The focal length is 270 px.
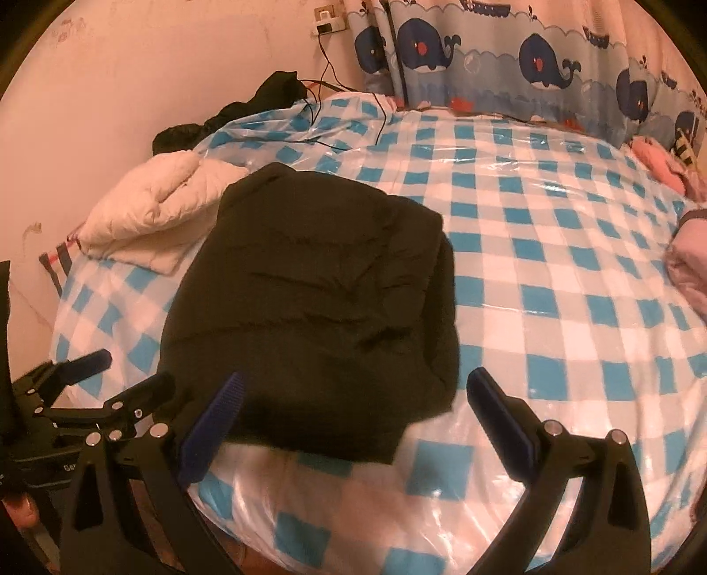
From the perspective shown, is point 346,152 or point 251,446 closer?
point 251,446

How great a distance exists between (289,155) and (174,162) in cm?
28.9

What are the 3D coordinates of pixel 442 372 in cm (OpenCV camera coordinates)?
(7.9, 6.8, 22.9)

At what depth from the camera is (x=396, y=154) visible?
2.058ft

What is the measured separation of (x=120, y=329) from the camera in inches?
12.87

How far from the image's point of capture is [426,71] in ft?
2.356

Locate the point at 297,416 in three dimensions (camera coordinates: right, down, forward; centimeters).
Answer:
(-3.8, 8.0, 16.8)

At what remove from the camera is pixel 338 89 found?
83.5cm

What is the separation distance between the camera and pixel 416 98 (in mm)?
796

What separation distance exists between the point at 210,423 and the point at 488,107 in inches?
45.30

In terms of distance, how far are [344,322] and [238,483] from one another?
8.55 inches

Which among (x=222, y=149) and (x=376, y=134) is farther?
(x=376, y=134)

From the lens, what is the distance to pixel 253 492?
215 mm

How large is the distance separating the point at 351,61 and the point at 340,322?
46.96 inches

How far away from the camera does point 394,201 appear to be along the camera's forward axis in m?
0.283

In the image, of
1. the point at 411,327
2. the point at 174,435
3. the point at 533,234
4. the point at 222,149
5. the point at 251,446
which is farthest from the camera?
the point at 222,149

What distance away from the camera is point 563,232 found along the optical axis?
38.5 centimetres
